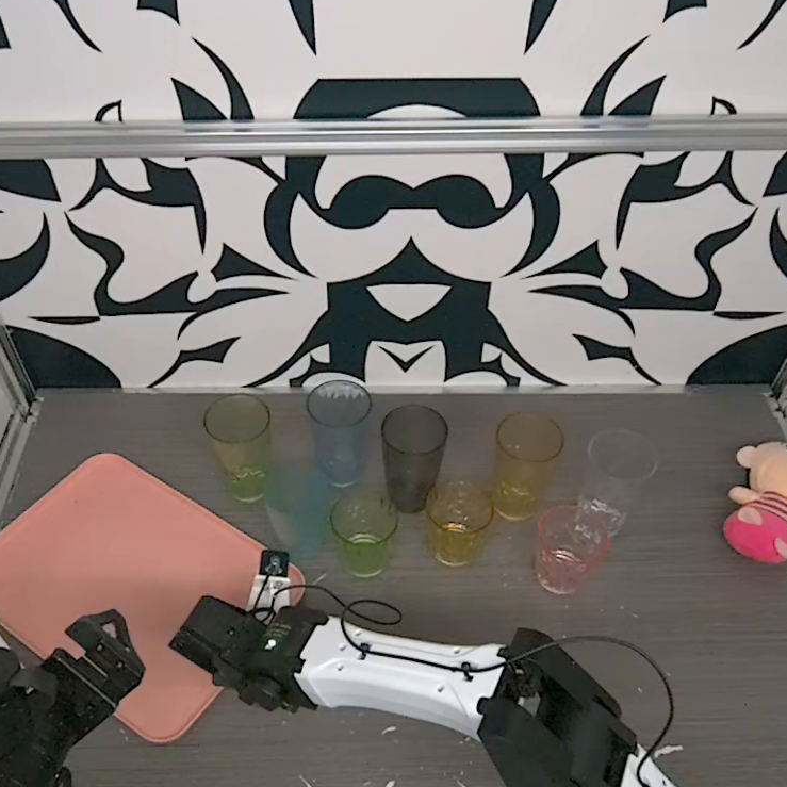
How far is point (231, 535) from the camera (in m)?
1.064
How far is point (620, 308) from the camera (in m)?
1.191
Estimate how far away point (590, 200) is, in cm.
105.6
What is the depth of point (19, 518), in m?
1.069
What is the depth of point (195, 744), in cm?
89.2
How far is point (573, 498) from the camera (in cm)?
106.6
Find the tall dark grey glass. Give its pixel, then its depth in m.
(414, 437), 1.022 m
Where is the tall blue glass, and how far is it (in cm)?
(339, 409), 106.6 cm
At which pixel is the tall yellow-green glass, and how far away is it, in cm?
(236, 424), 101.5 cm
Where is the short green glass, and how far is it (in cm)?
(361, 521), 106.0 cm
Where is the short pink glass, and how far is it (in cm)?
(573, 538), 103.1 cm
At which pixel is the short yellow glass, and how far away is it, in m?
(456, 511), 1.049 m
